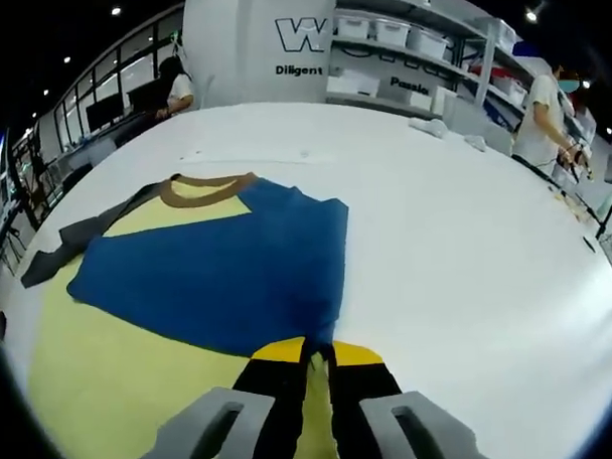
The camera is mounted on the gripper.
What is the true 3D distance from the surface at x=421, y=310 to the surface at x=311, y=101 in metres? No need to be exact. 2.50
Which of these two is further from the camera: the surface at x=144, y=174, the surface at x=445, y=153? surface at x=445, y=153
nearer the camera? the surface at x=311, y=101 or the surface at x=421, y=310 surface at x=421, y=310
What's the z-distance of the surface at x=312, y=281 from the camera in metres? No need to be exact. 0.14
